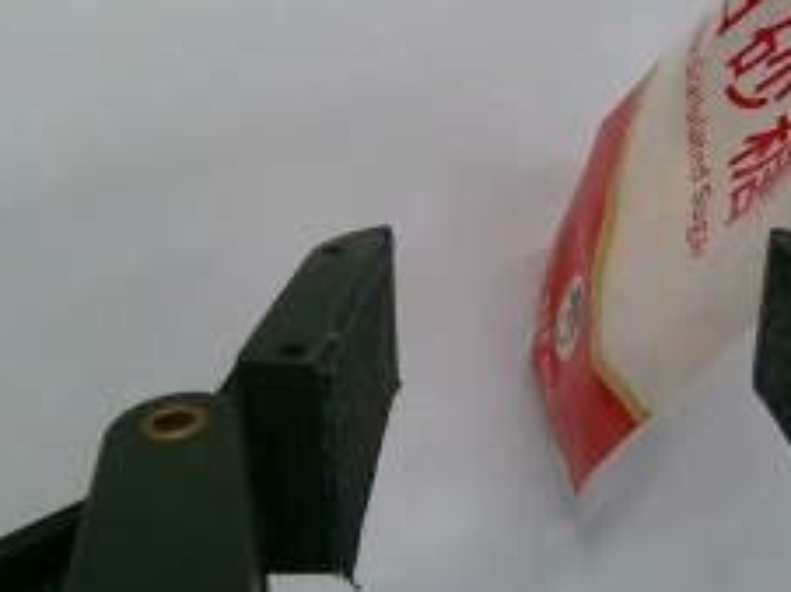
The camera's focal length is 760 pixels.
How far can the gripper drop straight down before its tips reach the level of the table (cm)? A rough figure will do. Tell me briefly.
The tips are 11 cm up.
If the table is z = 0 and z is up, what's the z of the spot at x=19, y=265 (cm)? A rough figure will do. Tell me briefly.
Its height is 0 cm.
